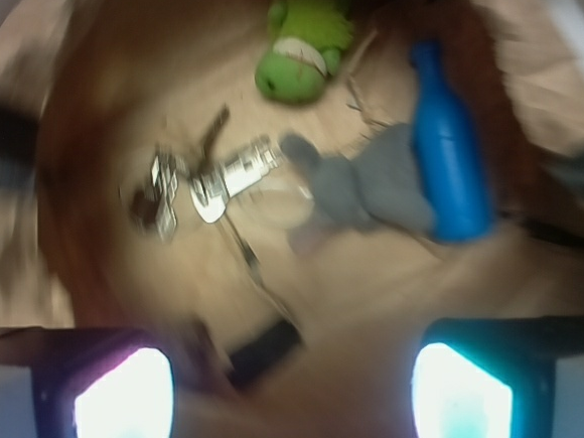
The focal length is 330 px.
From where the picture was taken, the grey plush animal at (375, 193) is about 17 cm away.
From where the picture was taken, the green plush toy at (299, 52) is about 17 cm away.
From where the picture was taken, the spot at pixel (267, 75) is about 18 cm away.
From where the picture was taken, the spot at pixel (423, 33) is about 19 cm away.
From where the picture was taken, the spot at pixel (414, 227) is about 18 cm away.
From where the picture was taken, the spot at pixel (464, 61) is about 19 cm away.
